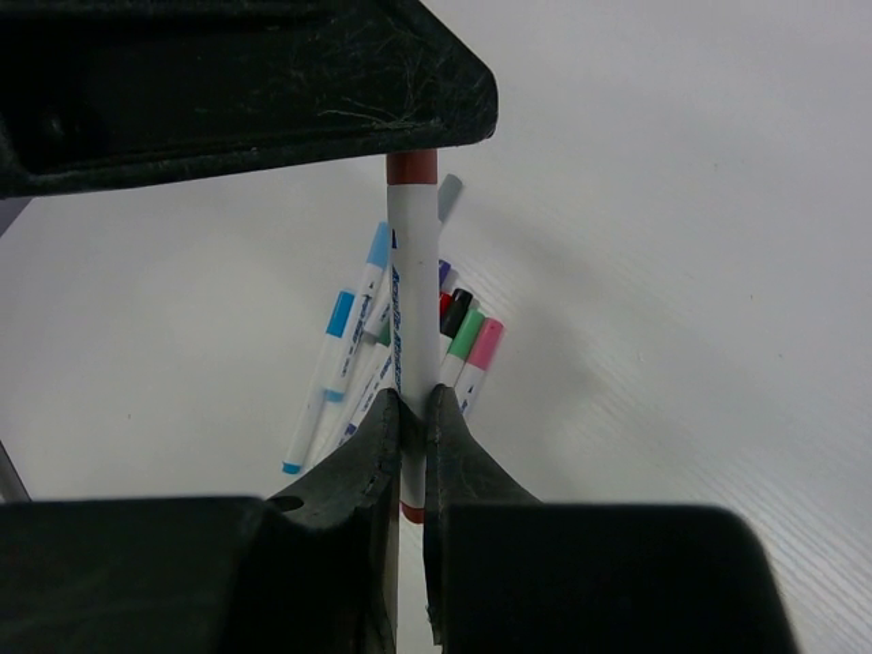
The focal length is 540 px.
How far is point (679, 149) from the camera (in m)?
0.310
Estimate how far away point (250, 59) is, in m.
0.087
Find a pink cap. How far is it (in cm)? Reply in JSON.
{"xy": [488, 339], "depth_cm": 31.4}
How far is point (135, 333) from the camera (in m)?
0.411
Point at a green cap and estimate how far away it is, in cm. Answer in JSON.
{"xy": [461, 344], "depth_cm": 31.7}
